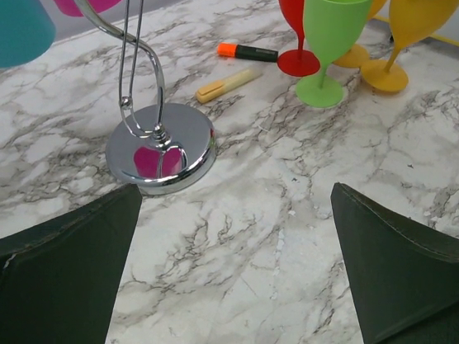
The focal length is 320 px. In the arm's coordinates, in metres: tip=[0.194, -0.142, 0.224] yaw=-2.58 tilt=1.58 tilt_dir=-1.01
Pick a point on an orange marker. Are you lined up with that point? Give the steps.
Orange marker: pixel (241, 51)
Spot straight below the gripper: (249, 311)
Offset right in the picture ≈ -0.010 m
Offset up in the picture ≈ 0.408 m
Picture right, in the arm's axes = (cos(yaw), sin(yaw)) = (cos(-2.58), sin(-2.58)) = (-0.846, -0.533)
Picture up, in the arm's axes = (-sin(yaw), cos(yaw)) = (0.533, -0.846)
Move = offset right · picture right + offset up · picture up = -0.010 · (-0.846, -0.533) + 0.408 · (0.533, -0.846) = (0.226, -0.340) m
Target = tip + move = (0.194, -0.142) + (0.226, -0.340) = (0.420, -0.482) m
Length of the move = √(0.226² + (-0.340)²) = 0.408 m
Lined up (within 0.02 m)? 0.408 ≥ 0.02, so no
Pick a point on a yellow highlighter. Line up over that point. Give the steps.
Yellow highlighter: pixel (219, 87)
Spot straight below the gripper: (249, 311)
Offset right in the picture ≈ -0.044 m
Offset up in the picture ≈ 0.313 m
Picture right, in the arm's axes = (cos(yaw), sin(yaw)) = (cos(-2.58), sin(-2.58)) = (-0.846, -0.533)
Picture up, in the arm's axes = (-sin(yaw), cos(yaw)) = (0.533, -0.846)
Move = offset right · picture right + offset up · picture up = -0.044 · (-0.846, -0.533) + 0.313 · (0.533, -0.846) = (0.204, -0.241) m
Target = tip + move = (0.194, -0.142) + (0.204, -0.241) = (0.398, -0.383) m
Length of the move = √(0.204² + (-0.241)²) = 0.316 m
Lined up before moving (within 0.02 m)? 0.316 ≥ 0.02, so no
